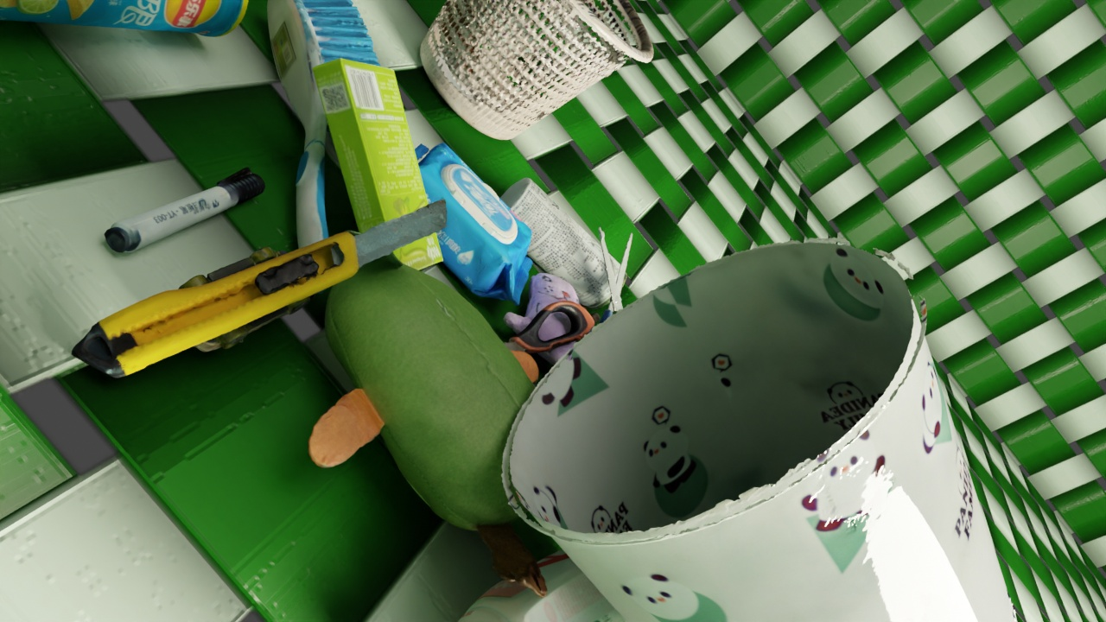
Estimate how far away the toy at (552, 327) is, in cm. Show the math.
Edges: (557, 276), (516, 334)
Real span ≈ 6.4 cm
Span in pixels = √((557 - 516)² + (334 - 276)²) = 71 px
Focal length ≈ 790 px
Depth = focal length × real span / span in pixels = 790 × 6.4 / 71 = 71.2 cm
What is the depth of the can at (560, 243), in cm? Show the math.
Edges: (501, 195), (610, 289)
Real span ≈ 14.5 cm
Span in pixels = √((610 - 501)² + (289 - 195)²) = 144 px
Depth = focal length × real span / span in pixels = 790 × 14.5 / 144 = 79.5 cm
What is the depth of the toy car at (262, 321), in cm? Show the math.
Edges: (195, 346), (305, 300)
Real span ≈ 7.0 cm
Span in pixels = √((305 - 195)² + (346 - 300)²) = 119 px
Depth = focal length × real span / span in pixels = 790 × 7.0 / 119 = 46.5 cm
